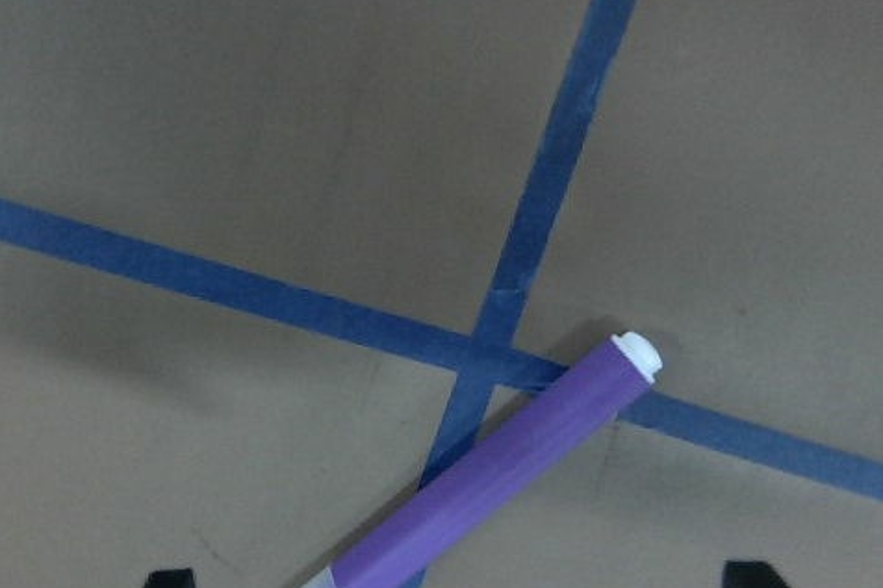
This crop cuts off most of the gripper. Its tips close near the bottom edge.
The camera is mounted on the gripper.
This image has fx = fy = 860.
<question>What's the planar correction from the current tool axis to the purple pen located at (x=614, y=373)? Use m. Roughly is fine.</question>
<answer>0.04 m right, 0.03 m up</answer>
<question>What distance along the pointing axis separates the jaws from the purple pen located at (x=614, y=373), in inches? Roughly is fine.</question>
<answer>2 in</answer>
